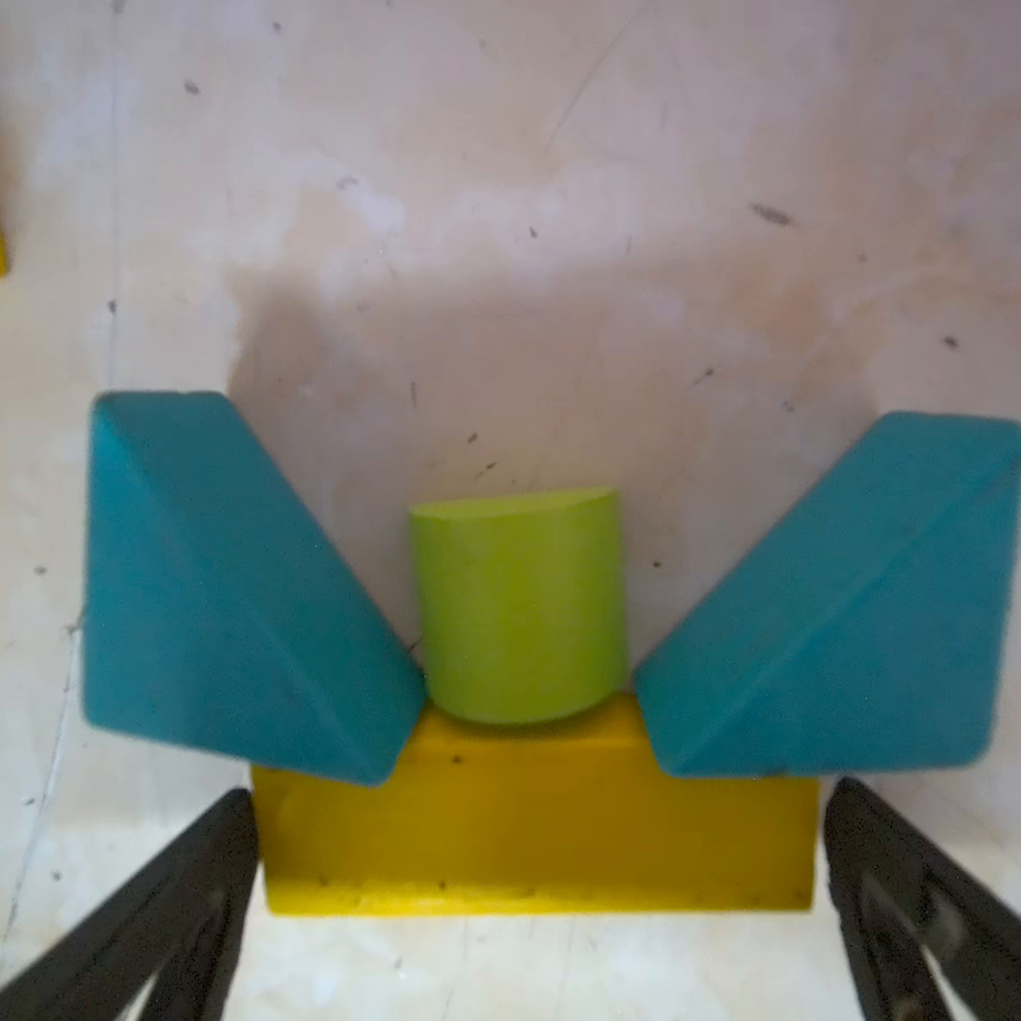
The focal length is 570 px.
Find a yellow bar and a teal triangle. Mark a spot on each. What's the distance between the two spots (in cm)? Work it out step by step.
Yellow bar: at (522, 820), depth ≈ 9.1 cm
Teal triangle: at (245, 653), depth ≈ 7.4 cm
Gap across the image ≈ 4.6 cm
Depth gap = 9.1 - 7.4 = 1.7 cm
Total distance = √(gap across the image² + depth gap²) = √(4.6² + 1.7²) = 4.9 cm
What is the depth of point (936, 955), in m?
0.07
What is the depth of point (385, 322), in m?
0.10
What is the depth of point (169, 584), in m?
0.07
